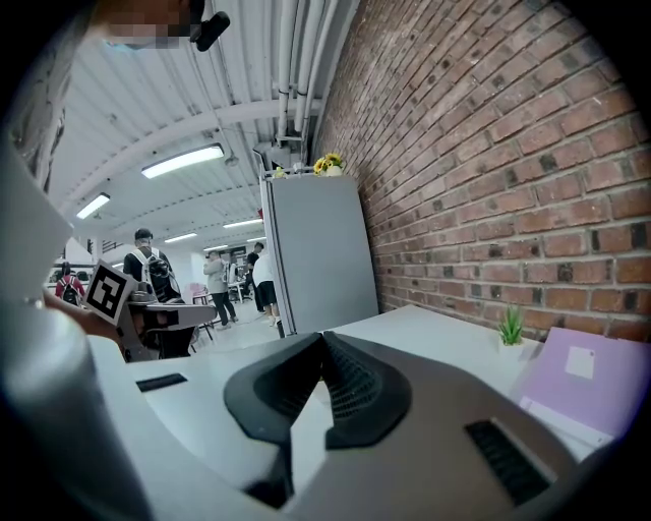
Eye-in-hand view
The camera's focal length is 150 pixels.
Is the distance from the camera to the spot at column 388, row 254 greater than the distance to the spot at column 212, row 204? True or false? false
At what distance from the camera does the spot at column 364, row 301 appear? 0.85 meters, roughly.
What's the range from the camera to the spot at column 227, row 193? Estimated at 3.16 meters.
